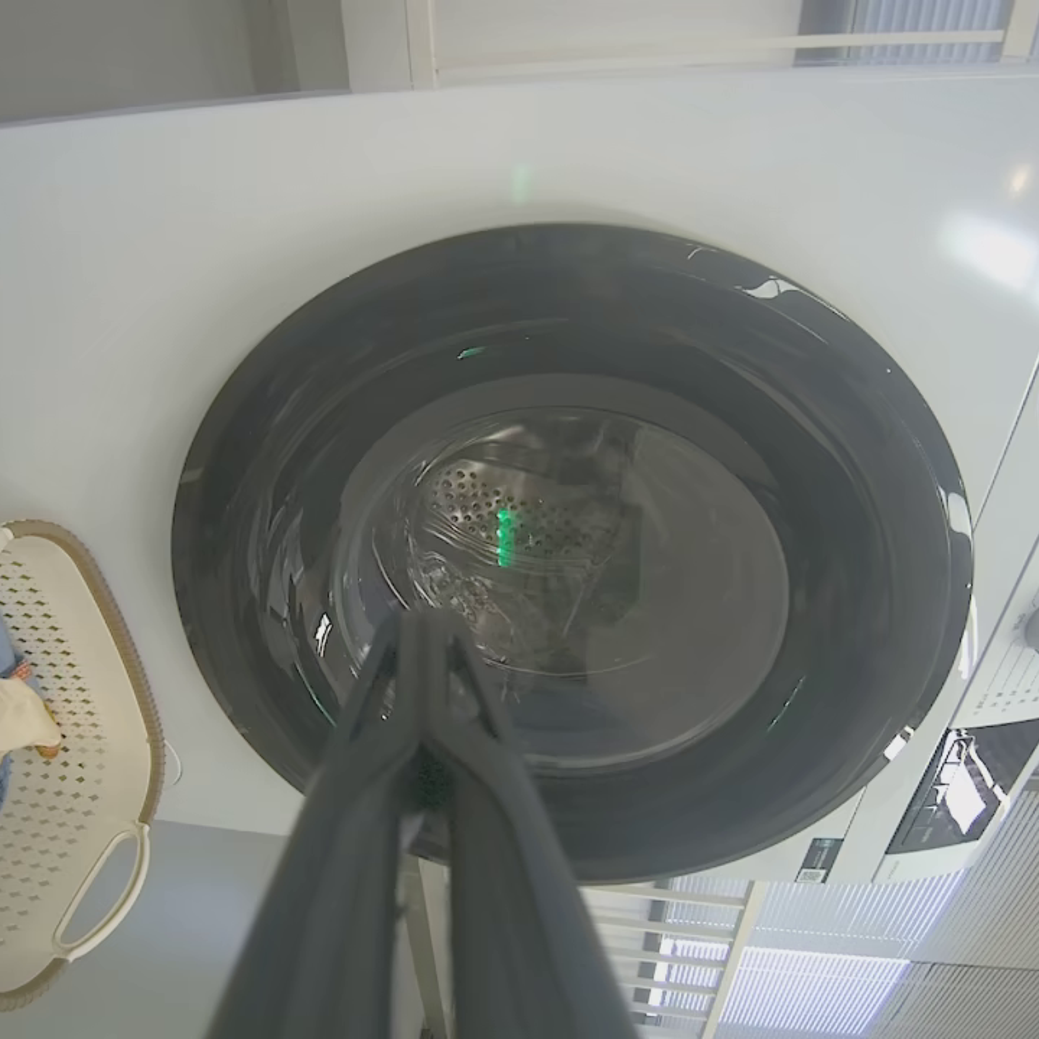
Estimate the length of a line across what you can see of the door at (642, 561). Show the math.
Physical size ≈ 43.3 cm
Opposite edges: (203, 419), (954, 663)
Size in pixels = √((954 − 203)² + (663 − 419)²) = 790 px
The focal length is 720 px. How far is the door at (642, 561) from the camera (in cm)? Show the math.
Depth = focal length × physical size ÷ size in pixels = 720 × 43.3 ÷ 790 = 39.5 cm
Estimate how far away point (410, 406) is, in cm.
39.1
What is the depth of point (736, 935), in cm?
180.1
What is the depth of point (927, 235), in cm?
30.7
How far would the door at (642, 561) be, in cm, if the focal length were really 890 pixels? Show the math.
Depth = focal length × physical size ÷ size in pixels = 890 × 43.3 ÷ 790 = 48.8 cm
